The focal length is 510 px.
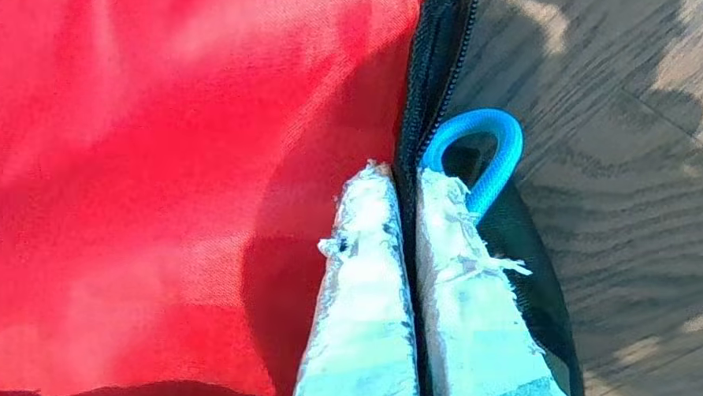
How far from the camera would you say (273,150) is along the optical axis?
7.59 inches

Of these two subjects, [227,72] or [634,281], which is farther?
[634,281]

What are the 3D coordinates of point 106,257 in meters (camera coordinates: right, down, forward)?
(-0.102, 0.025, 0.215)

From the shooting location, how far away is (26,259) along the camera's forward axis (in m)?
0.219

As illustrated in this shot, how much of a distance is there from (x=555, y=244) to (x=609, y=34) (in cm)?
9.7

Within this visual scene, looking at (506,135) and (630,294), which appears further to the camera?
(630,294)

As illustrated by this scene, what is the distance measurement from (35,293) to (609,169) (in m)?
0.249

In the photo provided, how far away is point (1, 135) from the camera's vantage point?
208mm

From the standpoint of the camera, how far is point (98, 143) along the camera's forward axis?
201 mm

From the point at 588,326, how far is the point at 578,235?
0.060 m

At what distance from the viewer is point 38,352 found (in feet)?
0.753

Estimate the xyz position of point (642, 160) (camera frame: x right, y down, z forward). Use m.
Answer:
(0.116, -0.015, 0.201)

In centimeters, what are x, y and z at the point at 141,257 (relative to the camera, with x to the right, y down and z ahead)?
(-8.7, 2.5, 21.3)

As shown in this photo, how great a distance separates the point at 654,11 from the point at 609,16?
0.014m

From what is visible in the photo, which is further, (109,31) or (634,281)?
(634,281)

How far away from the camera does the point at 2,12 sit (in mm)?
192

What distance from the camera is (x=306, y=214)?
19.7 centimetres

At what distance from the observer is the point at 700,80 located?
178 mm

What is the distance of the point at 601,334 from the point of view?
25.9 centimetres

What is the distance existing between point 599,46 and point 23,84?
21.5 cm
